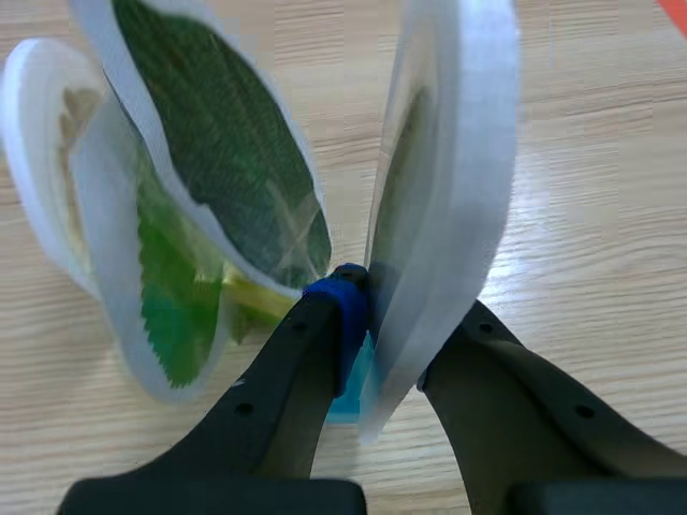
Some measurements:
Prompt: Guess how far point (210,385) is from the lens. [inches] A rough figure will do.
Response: roughly 7 inches

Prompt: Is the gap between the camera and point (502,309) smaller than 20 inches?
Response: yes

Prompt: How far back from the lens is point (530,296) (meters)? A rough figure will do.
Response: roughly 0.20 meters

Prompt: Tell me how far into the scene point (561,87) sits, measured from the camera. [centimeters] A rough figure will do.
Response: roughly 26 centimeters

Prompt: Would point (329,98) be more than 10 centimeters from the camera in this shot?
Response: yes

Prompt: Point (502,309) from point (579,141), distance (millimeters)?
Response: roughly 118 millimeters

